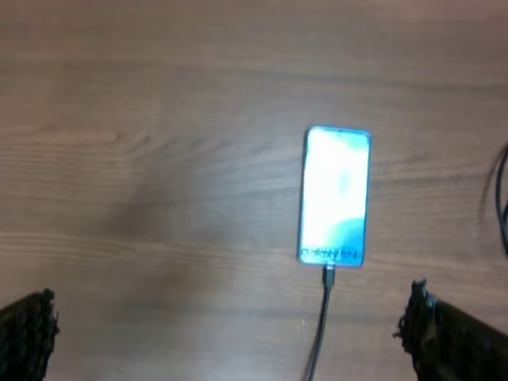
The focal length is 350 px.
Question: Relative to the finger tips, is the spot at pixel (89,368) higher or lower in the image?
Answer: Lower

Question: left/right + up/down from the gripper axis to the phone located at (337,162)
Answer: Right by 13.8cm; down by 7.4cm

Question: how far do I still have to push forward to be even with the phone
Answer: ~30.5cm

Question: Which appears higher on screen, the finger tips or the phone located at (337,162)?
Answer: The phone located at (337,162)

